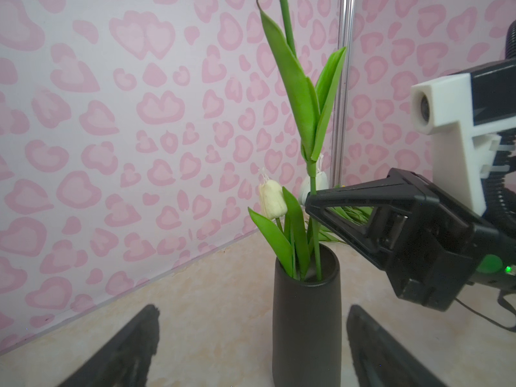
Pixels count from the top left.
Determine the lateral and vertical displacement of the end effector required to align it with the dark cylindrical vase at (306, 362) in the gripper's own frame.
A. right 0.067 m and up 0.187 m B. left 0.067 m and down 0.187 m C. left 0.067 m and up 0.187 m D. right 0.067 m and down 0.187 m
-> D
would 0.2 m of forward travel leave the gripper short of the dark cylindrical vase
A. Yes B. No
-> B
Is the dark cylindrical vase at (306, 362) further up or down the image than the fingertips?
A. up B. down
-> B
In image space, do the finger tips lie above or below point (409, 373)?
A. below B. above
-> B
